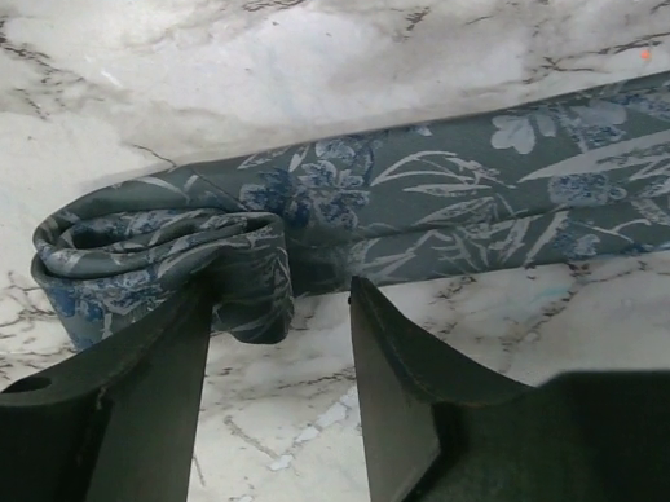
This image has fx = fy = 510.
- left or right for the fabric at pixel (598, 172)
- right
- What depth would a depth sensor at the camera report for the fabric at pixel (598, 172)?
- approximately 139 mm
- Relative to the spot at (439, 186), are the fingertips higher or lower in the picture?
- lower
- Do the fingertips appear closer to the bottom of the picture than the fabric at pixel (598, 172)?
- yes
